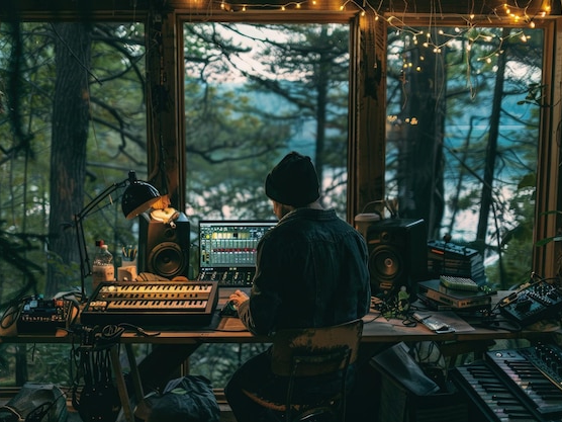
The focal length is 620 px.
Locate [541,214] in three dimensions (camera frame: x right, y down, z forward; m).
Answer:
(1.48, 0.02, 3.50)

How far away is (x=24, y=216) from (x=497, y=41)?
12.2 ft

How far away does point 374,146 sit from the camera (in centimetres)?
372

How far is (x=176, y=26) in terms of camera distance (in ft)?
12.0

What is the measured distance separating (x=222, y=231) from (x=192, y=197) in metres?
3.94

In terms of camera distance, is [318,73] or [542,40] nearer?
[542,40]

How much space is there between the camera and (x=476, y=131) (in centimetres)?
480

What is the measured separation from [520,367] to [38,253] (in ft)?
10.8

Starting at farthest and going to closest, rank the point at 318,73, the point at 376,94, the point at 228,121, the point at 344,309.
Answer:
the point at 228,121, the point at 318,73, the point at 376,94, the point at 344,309

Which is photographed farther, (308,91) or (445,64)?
(308,91)

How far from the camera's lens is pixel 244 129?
7709mm

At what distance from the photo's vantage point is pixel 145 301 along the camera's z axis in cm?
310

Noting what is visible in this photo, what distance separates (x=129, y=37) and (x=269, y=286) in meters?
2.43

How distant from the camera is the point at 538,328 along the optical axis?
10.0ft

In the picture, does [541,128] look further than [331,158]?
No

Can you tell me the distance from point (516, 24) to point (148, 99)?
7.33 feet

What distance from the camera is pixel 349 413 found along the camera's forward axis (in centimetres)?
359

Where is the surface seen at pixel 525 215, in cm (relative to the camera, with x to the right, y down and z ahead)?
(175, 3, 442)

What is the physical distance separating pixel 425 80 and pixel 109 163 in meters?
3.47

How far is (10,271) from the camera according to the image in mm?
4323

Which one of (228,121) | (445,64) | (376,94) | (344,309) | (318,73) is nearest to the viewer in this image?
(344,309)

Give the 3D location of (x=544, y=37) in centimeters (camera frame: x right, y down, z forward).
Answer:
(160, -105, 375)

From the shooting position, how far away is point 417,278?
11.6ft
